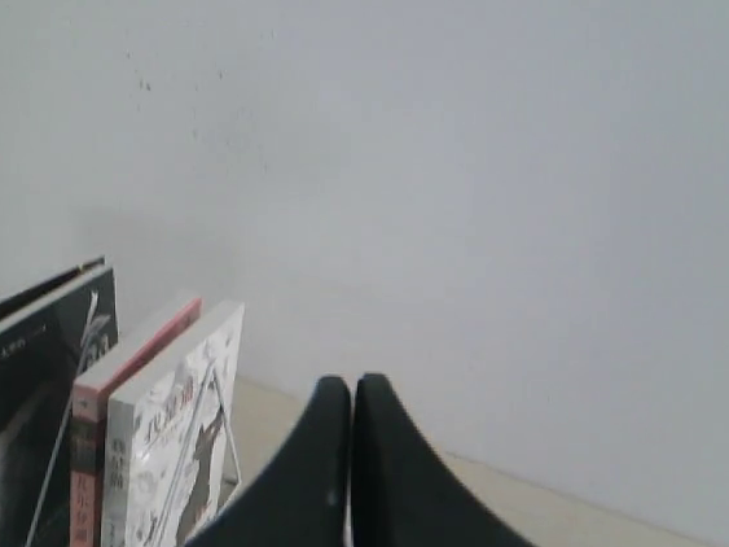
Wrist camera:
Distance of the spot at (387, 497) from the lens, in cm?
7.9cm
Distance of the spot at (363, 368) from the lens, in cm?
72.0cm
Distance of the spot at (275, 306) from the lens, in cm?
73.4cm
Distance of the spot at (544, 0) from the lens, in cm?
52.3cm
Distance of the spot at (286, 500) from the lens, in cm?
7.6cm
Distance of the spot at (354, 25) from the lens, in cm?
58.6cm
